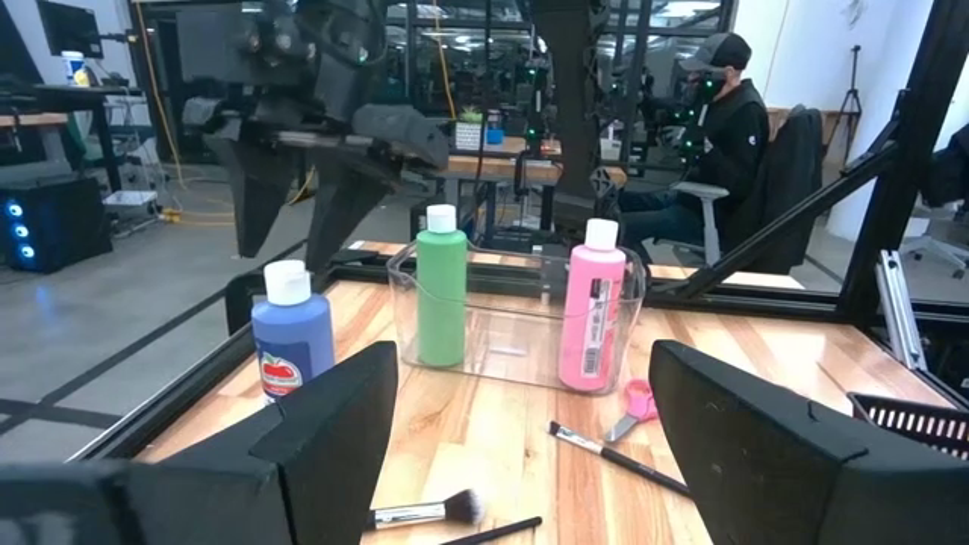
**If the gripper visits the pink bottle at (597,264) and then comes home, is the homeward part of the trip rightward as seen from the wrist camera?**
No

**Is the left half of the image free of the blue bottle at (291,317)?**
No

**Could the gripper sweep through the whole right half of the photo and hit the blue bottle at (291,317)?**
No

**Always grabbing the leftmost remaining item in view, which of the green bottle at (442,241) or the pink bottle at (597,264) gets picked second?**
The pink bottle

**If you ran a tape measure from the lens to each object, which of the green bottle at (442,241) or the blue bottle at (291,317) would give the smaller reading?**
The blue bottle

